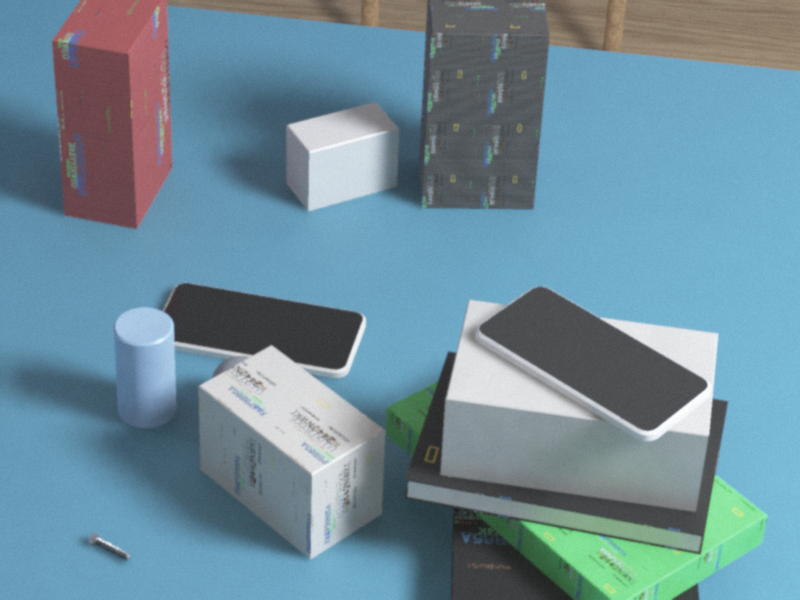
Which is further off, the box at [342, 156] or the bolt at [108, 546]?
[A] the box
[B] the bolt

A

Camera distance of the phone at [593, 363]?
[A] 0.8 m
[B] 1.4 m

B

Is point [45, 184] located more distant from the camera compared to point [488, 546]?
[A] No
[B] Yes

B

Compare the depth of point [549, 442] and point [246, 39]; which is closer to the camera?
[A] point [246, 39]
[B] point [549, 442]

B

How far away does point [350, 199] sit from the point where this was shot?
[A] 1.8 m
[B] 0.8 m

A

